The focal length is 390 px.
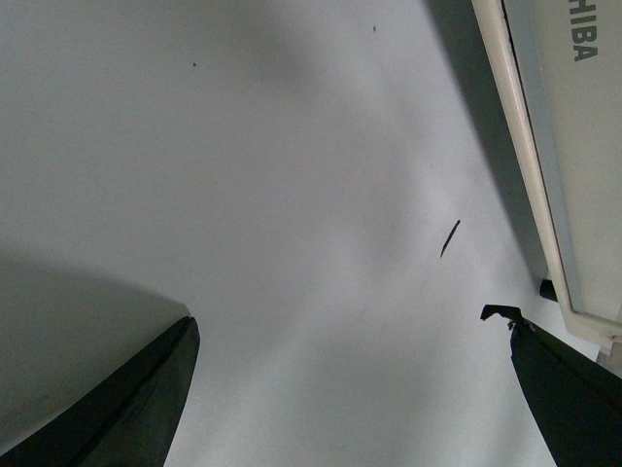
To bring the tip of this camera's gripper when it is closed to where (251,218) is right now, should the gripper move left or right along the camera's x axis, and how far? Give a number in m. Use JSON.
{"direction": "left", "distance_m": 0.025}

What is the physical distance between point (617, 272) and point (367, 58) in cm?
19.2

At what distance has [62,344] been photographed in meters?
0.082

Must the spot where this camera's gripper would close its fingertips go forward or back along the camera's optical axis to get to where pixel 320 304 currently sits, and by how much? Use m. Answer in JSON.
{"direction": "forward", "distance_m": 0.032}

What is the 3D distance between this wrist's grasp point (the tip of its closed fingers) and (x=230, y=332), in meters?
0.033

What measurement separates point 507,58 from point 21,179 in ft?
0.454

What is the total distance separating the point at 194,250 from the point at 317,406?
0.267ft

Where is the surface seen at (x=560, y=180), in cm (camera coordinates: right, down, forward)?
(11.1, -2.6, 17.1)

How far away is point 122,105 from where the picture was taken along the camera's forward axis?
0.264ft

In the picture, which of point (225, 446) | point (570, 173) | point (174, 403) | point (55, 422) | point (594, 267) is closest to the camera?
point (55, 422)

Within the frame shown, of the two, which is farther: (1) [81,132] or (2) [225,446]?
(2) [225,446]

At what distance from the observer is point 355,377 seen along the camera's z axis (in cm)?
15.9

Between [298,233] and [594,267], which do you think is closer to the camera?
[298,233]

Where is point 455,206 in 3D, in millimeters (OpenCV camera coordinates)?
(71, -16, 191)

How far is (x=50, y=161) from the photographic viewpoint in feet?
0.243

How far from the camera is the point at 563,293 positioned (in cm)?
26.6

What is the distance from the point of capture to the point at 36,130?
0.072 meters

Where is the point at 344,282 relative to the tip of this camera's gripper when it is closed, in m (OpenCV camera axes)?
(0.003, -0.006, 0.040)

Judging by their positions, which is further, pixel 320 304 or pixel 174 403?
pixel 320 304

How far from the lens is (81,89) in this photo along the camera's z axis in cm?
7.5

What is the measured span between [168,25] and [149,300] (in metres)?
0.062

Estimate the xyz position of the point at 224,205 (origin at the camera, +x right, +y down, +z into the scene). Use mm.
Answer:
(-22, -9, 101)

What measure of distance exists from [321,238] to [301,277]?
0.047 ft

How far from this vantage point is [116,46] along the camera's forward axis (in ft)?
0.254

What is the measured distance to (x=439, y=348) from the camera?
8.36 inches

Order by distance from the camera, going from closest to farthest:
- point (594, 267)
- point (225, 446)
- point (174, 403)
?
1. point (174, 403)
2. point (225, 446)
3. point (594, 267)

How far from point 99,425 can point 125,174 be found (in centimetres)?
4.9
